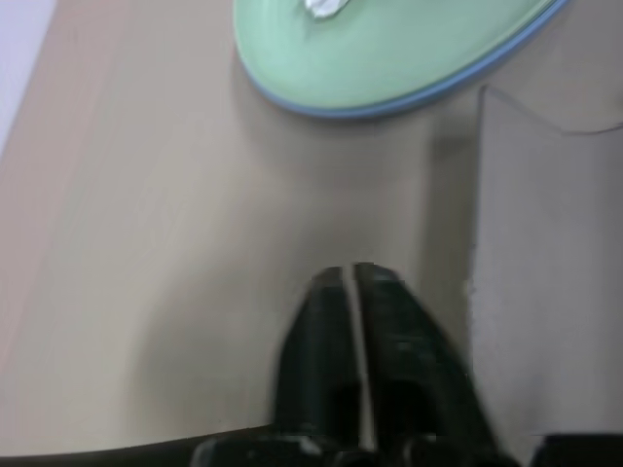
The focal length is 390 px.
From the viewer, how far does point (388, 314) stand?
0.247ft

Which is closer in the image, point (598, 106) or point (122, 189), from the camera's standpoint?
point (598, 106)

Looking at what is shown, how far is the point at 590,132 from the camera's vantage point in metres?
0.135

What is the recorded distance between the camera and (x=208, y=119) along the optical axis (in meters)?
0.252

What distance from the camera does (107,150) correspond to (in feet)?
1.040

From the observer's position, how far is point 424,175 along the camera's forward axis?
0.165 metres

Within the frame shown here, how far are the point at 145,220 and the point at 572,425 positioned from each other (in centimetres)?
25.7

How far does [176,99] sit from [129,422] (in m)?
0.219

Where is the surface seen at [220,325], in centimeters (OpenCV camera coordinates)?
(-5.1, 5.0, 21.2)

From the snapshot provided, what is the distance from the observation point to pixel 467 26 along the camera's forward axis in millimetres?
152

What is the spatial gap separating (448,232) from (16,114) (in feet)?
1.714

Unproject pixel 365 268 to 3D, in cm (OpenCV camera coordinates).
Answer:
(1.3, 0.8, 9.3)

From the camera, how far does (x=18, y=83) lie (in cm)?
46.2

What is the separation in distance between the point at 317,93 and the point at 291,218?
0.063 m

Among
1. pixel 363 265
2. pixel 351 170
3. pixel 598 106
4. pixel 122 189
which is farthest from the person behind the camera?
pixel 122 189

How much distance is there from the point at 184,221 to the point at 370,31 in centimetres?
15.4

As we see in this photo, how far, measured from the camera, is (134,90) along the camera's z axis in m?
0.313

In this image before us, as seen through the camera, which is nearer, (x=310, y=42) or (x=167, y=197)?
(x=310, y=42)

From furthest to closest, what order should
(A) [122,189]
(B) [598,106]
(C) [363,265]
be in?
(A) [122,189] → (B) [598,106] → (C) [363,265]

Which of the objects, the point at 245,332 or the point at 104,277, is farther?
the point at 104,277

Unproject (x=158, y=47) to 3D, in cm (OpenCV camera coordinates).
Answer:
(-12.4, -15.2, 30.8)

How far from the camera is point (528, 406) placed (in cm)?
11.6
